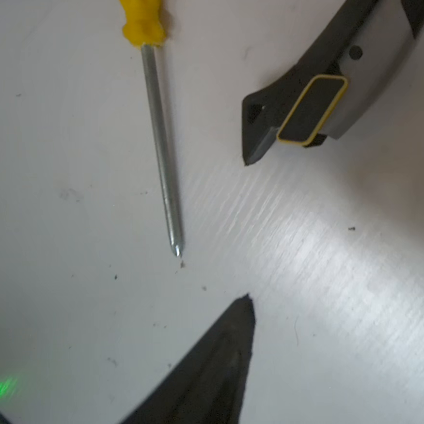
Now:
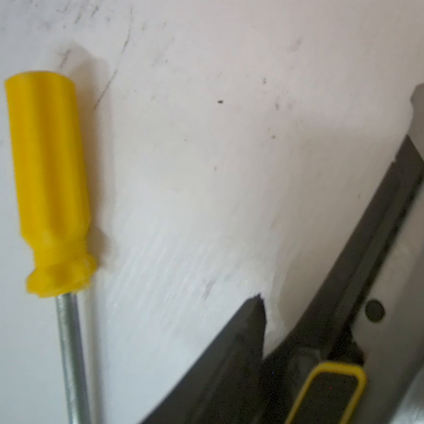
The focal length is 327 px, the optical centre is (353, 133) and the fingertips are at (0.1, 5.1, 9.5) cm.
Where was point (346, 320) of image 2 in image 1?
[335, 57]
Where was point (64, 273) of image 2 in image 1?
[147, 27]
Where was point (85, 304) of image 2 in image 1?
[159, 59]
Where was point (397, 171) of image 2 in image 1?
out of view
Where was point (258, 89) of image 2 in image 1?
out of view
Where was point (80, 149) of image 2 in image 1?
out of view
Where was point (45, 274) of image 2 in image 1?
[135, 23]
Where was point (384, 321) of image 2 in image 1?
[361, 59]
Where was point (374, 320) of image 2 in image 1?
[354, 58]
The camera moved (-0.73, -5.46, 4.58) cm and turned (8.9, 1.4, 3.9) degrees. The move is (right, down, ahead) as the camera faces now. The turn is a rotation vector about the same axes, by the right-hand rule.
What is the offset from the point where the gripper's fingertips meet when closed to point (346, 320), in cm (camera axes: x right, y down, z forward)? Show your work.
In image 1: (335, 57)
Lens distortion: small, but non-square pixels can throw off triangulation
Depth ≈ 8.6 cm
Right of the camera ≈ -0.2 cm
Down from the camera ≈ 4.6 cm
Offset = (right, down, depth) − fingertips = (-0.2, 4.6, 8.6) − (0.1, 5.1, 9.5) = (-0.3, -0.5, -0.9) cm
If I closed now, would that point be between the fingertips? yes
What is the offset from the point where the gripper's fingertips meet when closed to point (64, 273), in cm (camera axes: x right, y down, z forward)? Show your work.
In image 1: (147, 27)
Lens distortion: small, but non-square pixels can throw off triangulation
Depth ≈ 10.0 cm
Right of the camera ≈ -8.9 cm
Down from the camera ≈ 4.0 cm
Offset = (right, down, depth) − fingertips = (-8.9, 4.0, 10.0) − (0.1, 5.1, 9.5) = (-9.0, -1.1, 0.5) cm
If I closed now, would that point be between the fingertips? no
